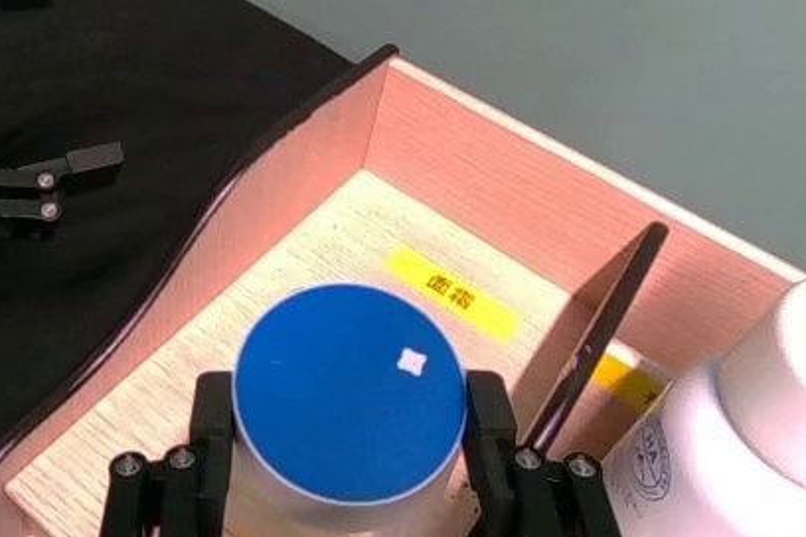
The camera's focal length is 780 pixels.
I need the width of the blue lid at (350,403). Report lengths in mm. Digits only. 47
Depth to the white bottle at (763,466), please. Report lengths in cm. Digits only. 14.7
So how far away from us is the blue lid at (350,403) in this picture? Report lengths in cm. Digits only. 15.7
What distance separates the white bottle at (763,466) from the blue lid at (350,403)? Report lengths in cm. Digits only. 8.0
